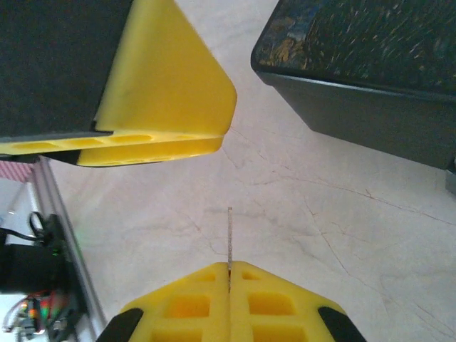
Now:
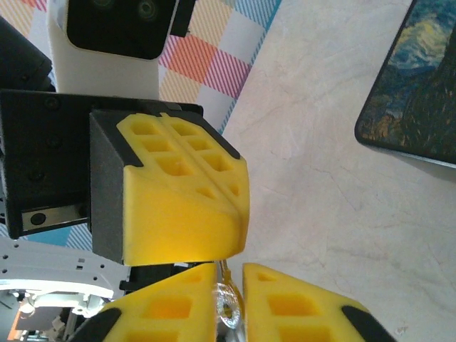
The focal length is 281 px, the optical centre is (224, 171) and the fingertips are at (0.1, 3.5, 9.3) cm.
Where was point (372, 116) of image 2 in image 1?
[271, 41]
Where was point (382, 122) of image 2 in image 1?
[283, 46]
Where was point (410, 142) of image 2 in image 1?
[312, 65]
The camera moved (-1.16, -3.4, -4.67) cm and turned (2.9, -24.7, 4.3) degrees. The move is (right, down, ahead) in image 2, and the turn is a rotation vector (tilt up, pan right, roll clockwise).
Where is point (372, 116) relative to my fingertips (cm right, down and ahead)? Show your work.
Match in image 1: (271, 41)
Lens distortion: small
Without the rotation = (271, 41) rotated by (-2.9, 24.7, -4.3) degrees = (399, 28)
Disparity in y = 28 − 116 = -88 px
Pixels from centre = 28 − 171 = -143 px
Depth = (focal length × move down − pixels from centre × move ahead) / disparity = (281 × (-3.4) − (-143) × (-4.67)) / (-88) = (-955.4 − 667.81) / (-88) = -1623.21 / (-88) = 18.4 cm
Right of the camera = (x − centre x) × depth / focal length = (372 − 224) × 18.4 / 281 = 9.7 cm
Down from the camera = (y − centre y) × depth / focal length = (116 − 171) × 18.4 / 281 = -3.6 cm
From the fingertips = (right, down, depth) − fingertips = (9.7, -3.6, 18.4) − (0.1, 3.5, 9.3) = (9.6, -7.1, 9.1) cm
Between the fingers? no
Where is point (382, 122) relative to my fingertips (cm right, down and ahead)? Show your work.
Match in image 1: (283, 46)
Lens distortion: small
Without the rotation = (283, 46) rotated by (-2.9, 24.7, -4.3) degrees = (417, 30)
Disparity in y = 30 − 122 = -92 px
Pixels from centre = 30 − 171 = -141 px
Depth = (focal length × move down − pixels from centre × move ahead) / disparity = (281 × (-3.4) − (-141) × (-4.67)) / (-92) = (-955.4 − 658.47) / (-92) = -1613.87 / (-92) = 17.5 cm
Right of the camera ≈ 10.0 cm
Down from the camera ≈ -3.1 cm
From the fingertips = (right, down, depth) − fingertips = (10.0, -3.1, 17.5) − (0.1, 3.5, 9.3) = (9.9, -6.6, 8.2) cm
Between the fingers? no
